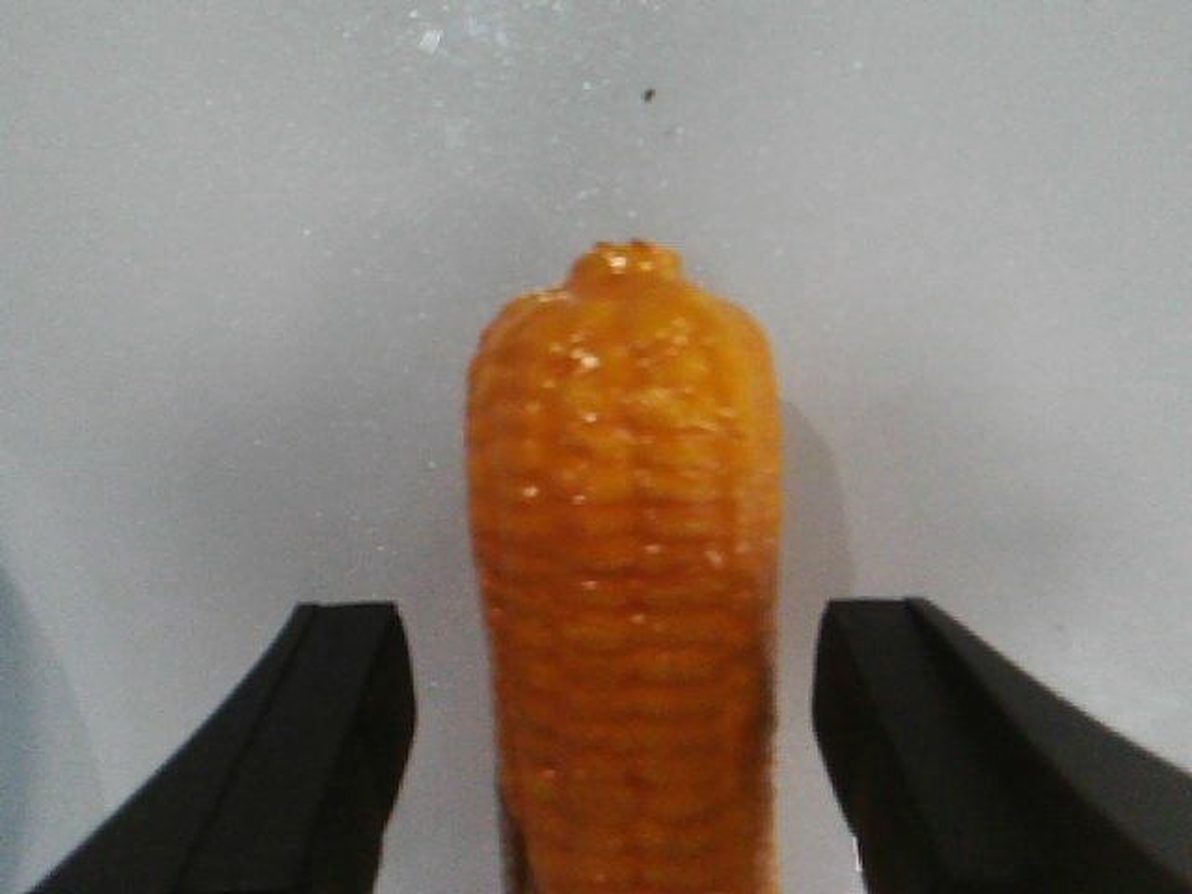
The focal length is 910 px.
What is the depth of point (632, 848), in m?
0.11
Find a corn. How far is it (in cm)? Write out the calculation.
Pixel: (626, 438)
Edges: (477, 567), (775, 567)
Size in pixels = 775 - 477 = 298 px
Physical size ≈ 3.9 cm
Distance = focal length * physical size / size in pixels = 910 * 3.9 / 298 = 11.9 cm
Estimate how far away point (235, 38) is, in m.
0.17
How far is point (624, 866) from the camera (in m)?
0.11
